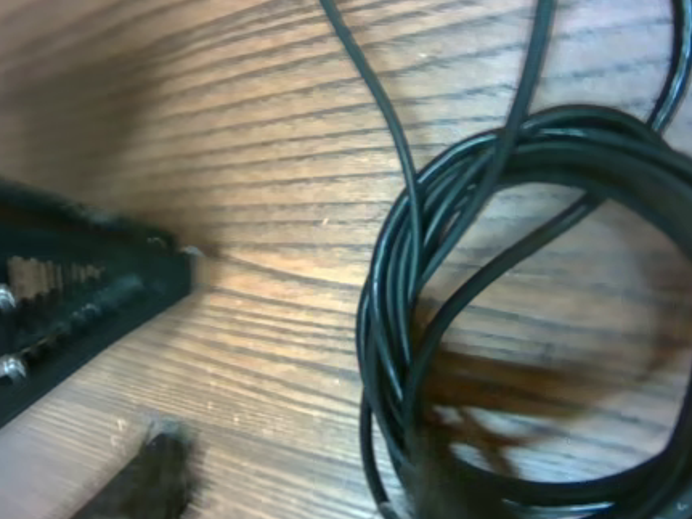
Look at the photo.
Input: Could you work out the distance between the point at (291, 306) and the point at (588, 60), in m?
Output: The distance is about 0.117 metres.
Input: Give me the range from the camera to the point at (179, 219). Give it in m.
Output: It's about 0.200 metres away.
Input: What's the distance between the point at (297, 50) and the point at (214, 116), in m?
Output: It's about 0.040 metres.
